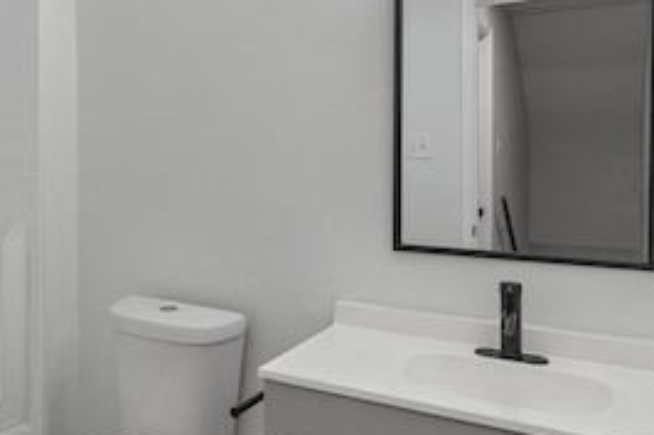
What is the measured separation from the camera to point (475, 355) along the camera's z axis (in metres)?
1.73

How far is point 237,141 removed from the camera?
2.04m

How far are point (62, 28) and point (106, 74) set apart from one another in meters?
0.25

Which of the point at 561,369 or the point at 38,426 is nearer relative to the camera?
the point at 561,369

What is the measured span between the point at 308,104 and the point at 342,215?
13.3 inches

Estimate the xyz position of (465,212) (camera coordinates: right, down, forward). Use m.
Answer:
(0.34, -0.02, 1.80)

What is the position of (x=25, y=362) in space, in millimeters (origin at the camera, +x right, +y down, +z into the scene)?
(-1078, 515, 2273)

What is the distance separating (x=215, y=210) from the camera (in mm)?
2088

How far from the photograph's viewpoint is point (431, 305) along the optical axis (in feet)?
6.07

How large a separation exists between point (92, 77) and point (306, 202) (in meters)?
0.94

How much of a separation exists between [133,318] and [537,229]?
1132mm

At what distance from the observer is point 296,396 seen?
1.53 meters

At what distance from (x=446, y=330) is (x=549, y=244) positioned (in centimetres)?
33

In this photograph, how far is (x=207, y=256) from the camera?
211 cm

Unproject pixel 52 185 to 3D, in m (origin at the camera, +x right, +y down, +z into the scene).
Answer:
(-0.98, -0.11, 2.24)

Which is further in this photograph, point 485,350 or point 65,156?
point 65,156

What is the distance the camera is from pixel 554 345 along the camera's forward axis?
1.73 metres

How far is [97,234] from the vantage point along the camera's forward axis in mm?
2295

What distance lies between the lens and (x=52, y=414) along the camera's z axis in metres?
2.32

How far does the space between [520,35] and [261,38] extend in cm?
72
